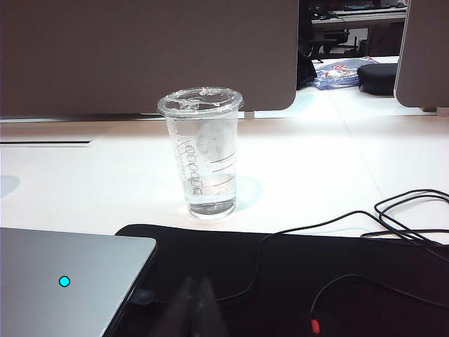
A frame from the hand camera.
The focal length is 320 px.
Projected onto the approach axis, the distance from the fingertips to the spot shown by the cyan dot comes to 13 centimetres.
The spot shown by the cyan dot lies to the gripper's left.
